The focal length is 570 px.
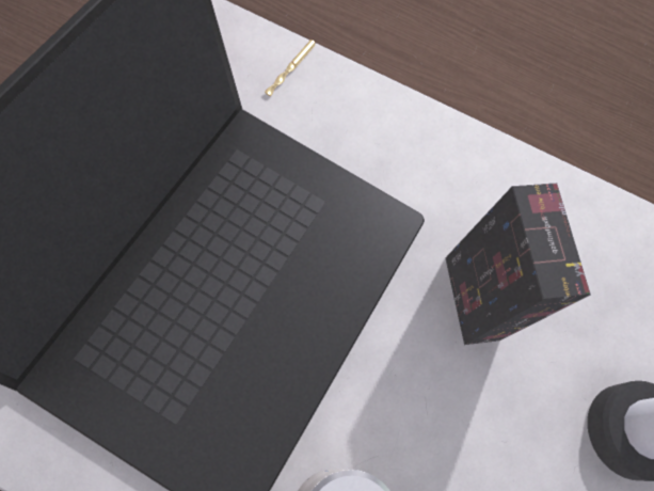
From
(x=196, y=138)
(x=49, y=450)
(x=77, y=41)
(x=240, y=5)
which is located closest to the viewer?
(x=77, y=41)

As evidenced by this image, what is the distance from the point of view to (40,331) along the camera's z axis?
499 mm

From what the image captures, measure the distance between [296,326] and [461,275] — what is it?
0.17m

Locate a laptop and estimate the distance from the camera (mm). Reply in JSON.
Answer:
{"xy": [173, 251], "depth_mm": 568}

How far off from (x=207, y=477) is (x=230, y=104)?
37.0cm

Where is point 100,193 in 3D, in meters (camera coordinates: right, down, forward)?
(-0.193, -0.044, 0.492)

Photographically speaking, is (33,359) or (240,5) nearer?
(33,359)

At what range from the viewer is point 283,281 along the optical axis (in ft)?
1.87

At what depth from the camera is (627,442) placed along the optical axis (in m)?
0.53

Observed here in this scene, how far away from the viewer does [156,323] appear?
0.54 metres

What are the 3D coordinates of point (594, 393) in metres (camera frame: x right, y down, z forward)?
(0.273, 0.151, 0.581)

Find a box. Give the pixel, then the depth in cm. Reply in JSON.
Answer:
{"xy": [515, 265], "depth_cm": 46.1}

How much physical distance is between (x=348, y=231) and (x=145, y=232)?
20.5 centimetres

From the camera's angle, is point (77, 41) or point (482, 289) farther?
point (482, 289)

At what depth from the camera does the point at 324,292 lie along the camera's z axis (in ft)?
1.88

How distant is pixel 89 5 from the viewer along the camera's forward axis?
1.321 ft

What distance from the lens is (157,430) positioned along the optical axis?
1.664ft

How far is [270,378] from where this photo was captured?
535mm

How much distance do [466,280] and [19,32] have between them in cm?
131.1
